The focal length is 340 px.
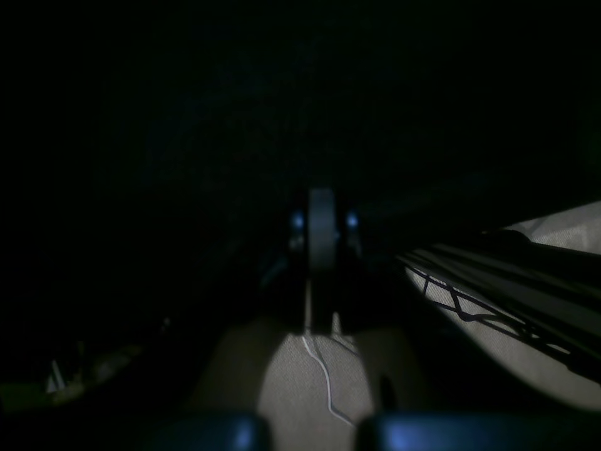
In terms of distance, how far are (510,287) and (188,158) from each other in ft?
1.011

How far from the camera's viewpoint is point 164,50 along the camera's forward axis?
13.8 cm

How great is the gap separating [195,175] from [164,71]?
4.2 centimetres

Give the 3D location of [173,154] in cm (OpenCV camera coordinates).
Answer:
(-5.2, -2.9, 14.2)

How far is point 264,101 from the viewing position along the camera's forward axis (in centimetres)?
14.4

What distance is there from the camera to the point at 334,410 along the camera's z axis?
0.914 meters

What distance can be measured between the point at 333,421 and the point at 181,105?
0.982 m

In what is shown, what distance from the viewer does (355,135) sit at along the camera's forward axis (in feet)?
0.488

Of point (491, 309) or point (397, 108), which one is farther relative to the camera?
point (491, 309)

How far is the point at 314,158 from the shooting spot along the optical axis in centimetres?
14.8

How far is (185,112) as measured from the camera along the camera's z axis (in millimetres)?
141

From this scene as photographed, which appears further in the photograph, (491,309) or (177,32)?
(491,309)

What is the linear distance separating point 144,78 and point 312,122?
0.226 ft

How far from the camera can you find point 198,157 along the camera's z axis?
0.143 m

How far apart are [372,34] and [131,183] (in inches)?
4.69

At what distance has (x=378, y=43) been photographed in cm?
14.7

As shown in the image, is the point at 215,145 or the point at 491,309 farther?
the point at 491,309

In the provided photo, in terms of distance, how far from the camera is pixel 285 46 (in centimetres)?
14.3

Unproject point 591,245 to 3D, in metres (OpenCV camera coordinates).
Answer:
(0.805, 0.056, 0.891)

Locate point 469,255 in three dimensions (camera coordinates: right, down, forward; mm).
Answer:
(185, 33, 363)
